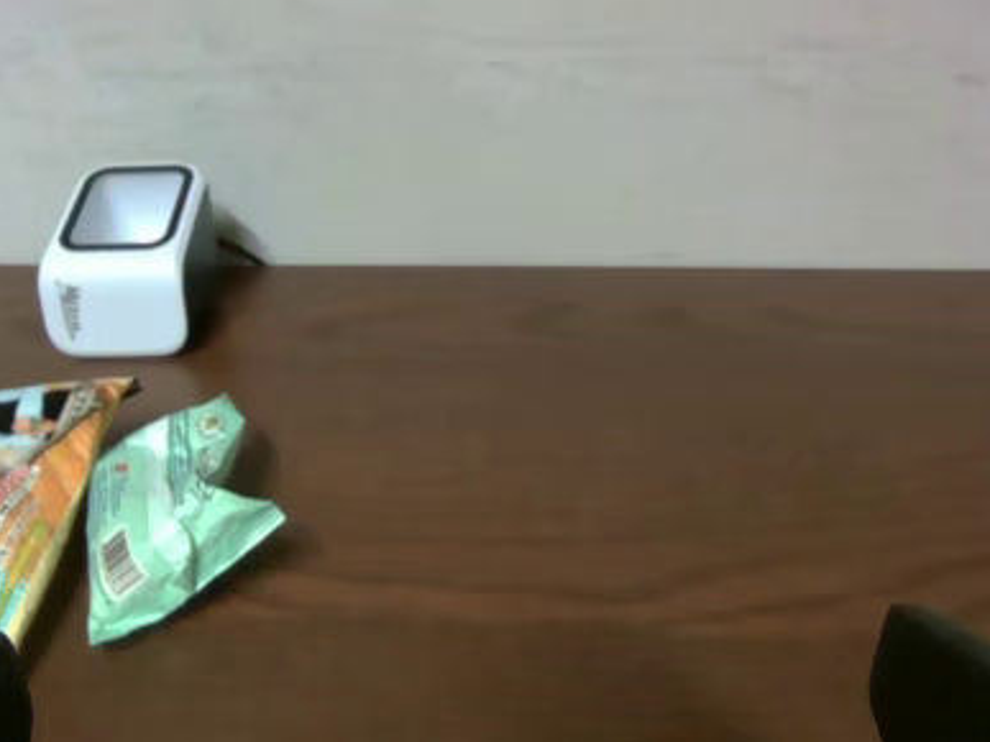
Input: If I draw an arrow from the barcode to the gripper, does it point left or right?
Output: Right.
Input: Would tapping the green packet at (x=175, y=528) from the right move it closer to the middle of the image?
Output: No.
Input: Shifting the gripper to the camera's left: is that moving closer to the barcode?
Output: Yes.
